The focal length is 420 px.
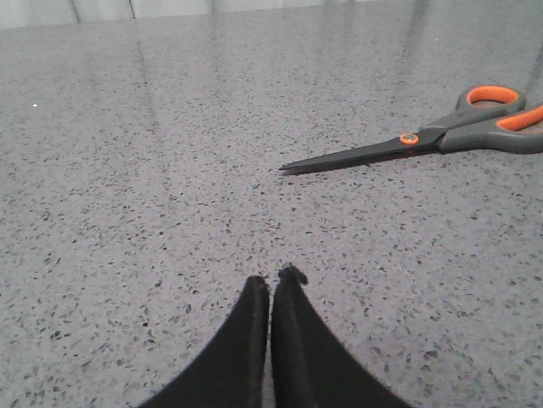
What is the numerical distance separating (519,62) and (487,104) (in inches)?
4.12

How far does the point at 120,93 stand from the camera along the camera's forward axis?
14.04 inches

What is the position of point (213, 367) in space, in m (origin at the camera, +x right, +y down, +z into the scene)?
(-0.010, 0.030, 0.071)

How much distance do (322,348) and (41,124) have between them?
0.307 metres

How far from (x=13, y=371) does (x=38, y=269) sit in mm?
52

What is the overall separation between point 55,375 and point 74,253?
0.063 meters

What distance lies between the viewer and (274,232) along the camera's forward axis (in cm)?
20.3

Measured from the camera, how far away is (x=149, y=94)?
1.155 feet

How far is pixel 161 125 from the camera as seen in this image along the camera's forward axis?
305 millimetres

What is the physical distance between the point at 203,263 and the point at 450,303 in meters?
0.104

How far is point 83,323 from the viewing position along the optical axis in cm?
16.5

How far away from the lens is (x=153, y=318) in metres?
0.166

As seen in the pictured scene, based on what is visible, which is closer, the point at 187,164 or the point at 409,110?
the point at 187,164

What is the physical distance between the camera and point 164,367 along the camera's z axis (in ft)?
0.486

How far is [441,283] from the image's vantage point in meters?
0.173

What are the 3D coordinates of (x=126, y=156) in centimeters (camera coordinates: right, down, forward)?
(-9.3, -1.9, 27.0)

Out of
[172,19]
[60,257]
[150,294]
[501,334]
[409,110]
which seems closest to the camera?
[501,334]

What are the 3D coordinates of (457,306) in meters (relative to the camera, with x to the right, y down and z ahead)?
(0.072, 0.046, 0.164)

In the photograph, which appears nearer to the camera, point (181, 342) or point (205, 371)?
point (205, 371)

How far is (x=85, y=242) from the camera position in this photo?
0.204 m

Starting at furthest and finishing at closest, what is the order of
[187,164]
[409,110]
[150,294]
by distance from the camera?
[409,110] > [187,164] > [150,294]

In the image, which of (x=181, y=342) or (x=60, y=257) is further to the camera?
(x=60, y=257)

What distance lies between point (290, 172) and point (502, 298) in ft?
0.410
